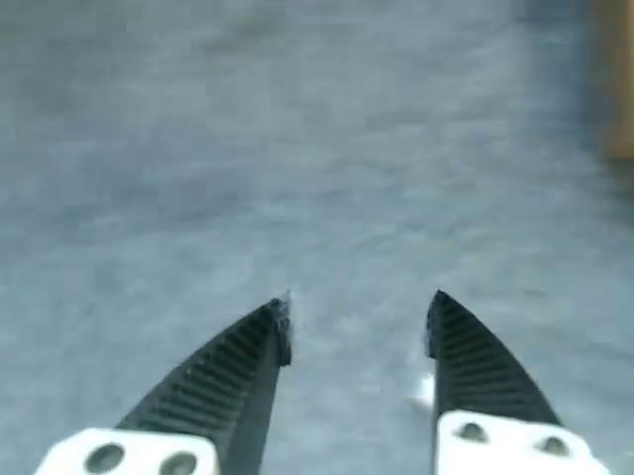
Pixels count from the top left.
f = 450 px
The range from the camera to the surface at (571, 417) is 202 millimeters.
The depth of the surface at (537, 31) is 193 millimeters.
The estimated distance from the surface at (24, 221) to the surface at (301, 334) is 168 millimeters.
The surface at (159, 162) appears at a camera distance of 232 millimeters.
Out of the surface at (326, 15) and the surface at (24, 221), closest to the camera is the surface at (326, 15).
The picture puts the surface at (301, 334) at a depth of 225 millimeters.
The z-distance from the camera to the surface at (249, 251) is 227 millimeters.
